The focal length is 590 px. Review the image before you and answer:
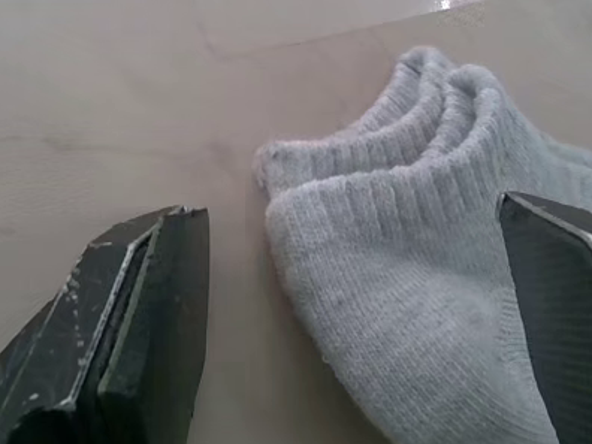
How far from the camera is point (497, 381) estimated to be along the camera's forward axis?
3.79 inches

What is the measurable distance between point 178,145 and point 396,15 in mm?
85

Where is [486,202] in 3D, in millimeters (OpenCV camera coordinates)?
(38, -4, 117)

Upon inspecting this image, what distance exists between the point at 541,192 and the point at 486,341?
46 millimetres

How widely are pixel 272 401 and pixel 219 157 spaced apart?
47mm

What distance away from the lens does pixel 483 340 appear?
10.1cm

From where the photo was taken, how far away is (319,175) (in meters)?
0.108

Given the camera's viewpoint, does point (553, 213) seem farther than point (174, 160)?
No

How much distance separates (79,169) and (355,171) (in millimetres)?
49

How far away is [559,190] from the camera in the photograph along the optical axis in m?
0.135

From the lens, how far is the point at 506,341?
0.105 m

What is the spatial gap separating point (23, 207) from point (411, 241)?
6.6 centimetres

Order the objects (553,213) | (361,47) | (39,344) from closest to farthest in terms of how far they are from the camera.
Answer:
(39,344) < (553,213) < (361,47)

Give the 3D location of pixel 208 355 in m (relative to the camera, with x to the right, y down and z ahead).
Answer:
(-0.015, 0.022, 0.099)

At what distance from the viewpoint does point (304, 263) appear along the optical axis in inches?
3.88

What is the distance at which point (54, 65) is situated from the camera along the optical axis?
106 mm

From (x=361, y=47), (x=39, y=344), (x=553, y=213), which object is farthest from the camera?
(x=361, y=47)

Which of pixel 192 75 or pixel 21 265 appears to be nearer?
pixel 21 265

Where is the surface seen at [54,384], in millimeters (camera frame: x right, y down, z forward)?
(-23, 16, 57)

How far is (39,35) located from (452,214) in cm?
8.4

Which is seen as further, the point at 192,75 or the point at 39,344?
the point at 192,75

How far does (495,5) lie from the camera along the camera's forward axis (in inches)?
7.65

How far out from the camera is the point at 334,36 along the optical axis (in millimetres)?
146
